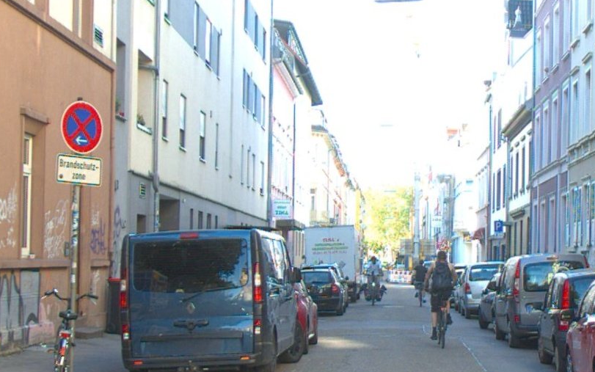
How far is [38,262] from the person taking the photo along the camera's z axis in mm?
19330

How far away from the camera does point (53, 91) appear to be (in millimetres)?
20295

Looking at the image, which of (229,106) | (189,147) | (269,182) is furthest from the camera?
(269,182)

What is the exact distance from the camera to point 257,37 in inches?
2017

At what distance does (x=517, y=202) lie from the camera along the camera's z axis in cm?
5747

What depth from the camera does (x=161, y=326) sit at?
1472 cm

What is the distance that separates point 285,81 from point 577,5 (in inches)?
982

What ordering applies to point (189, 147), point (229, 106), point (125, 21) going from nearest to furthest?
point (125, 21)
point (189, 147)
point (229, 106)

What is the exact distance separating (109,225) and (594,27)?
715 inches

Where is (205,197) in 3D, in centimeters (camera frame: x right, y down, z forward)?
(-281, 33, 3696)

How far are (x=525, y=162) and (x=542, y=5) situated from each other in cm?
774

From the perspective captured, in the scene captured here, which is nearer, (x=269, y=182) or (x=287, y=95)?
(x=269, y=182)

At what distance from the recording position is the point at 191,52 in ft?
111

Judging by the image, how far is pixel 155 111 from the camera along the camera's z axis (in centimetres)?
2886

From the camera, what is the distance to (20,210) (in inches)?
730

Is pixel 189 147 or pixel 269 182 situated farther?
pixel 269 182

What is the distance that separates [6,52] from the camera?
17839mm

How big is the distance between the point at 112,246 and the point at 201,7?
12.9 m

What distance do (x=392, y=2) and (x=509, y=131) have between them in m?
27.3

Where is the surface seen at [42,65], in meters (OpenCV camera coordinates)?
(-4.10, -1.84, 19.65)

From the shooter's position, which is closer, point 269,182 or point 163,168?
point 163,168

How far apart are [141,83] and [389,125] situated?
38072mm

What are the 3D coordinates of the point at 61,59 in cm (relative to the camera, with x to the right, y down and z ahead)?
(-400, -204, 2074)
